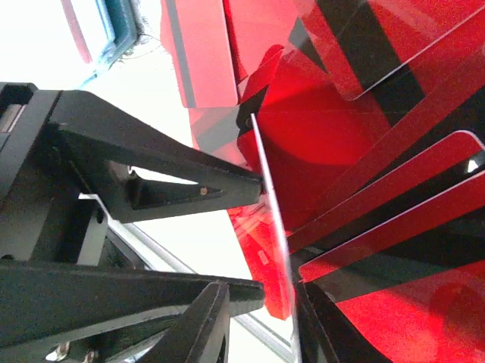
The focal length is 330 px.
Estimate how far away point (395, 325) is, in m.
0.099
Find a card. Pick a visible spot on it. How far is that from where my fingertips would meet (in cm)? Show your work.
Where the fingertips would meet: at (266, 300), depth ≈ 9.5 cm
Card: at (458, 158), depth ≈ 7.0 cm
Forward = object depth - fingertip depth = 7.0 - 9.5 = -2.5 cm
Right of the fingertips ≈ 4.1 cm
Down from the fingertips ≈ -4.0 cm
Distance = √(forward² + right² + down²) = √((-2.5)² + 4.1² + (-4.0)²) = 6.2 cm
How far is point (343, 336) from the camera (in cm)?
6.1
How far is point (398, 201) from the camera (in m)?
0.084
